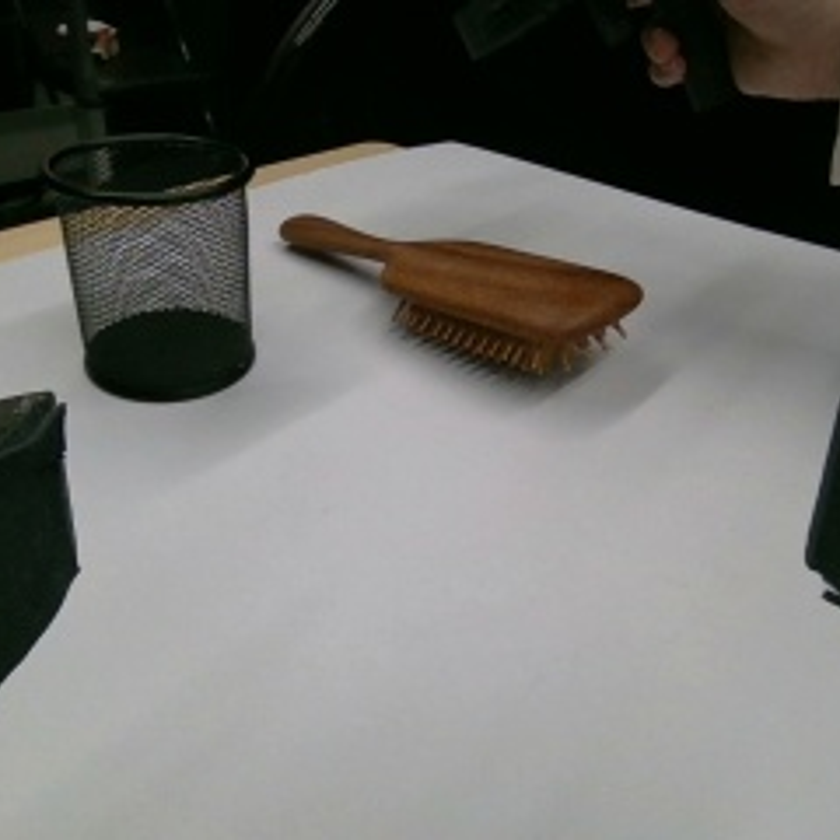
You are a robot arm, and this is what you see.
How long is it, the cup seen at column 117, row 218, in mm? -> approximately 127 millimetres
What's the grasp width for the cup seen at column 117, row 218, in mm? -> approximately 74 millimetres
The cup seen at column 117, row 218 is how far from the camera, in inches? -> approximately 11.8 inches
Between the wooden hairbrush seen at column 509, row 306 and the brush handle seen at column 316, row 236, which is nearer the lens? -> the wooden hairbrush
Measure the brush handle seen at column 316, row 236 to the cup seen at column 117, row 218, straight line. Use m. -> approximately 0.189 metres
